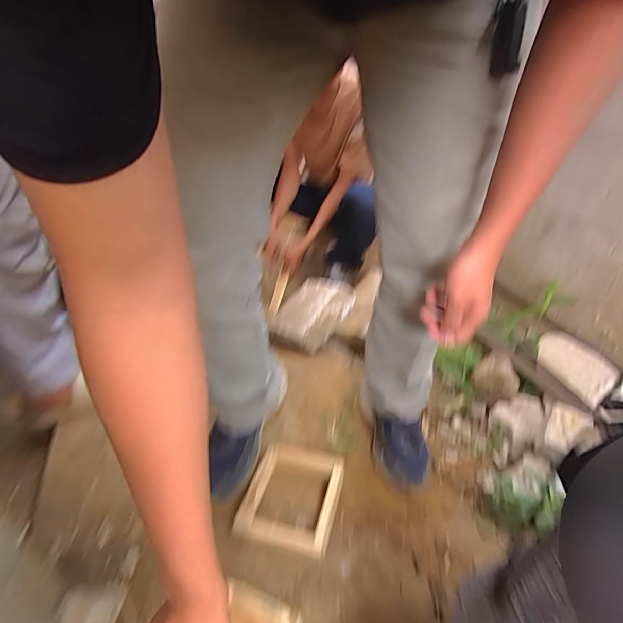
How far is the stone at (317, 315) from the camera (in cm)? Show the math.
Edge pixels: (343, 282), (285, 342)
True span ≈ 25.0 cm
Span in pixels = √((343 − 285)² + (342 − 282)²) = 83 px
Focal length ≈ 390 px
Distance = focal length × true span / span in pixels = 390 × 25.0 / 83 = 117.5 cm
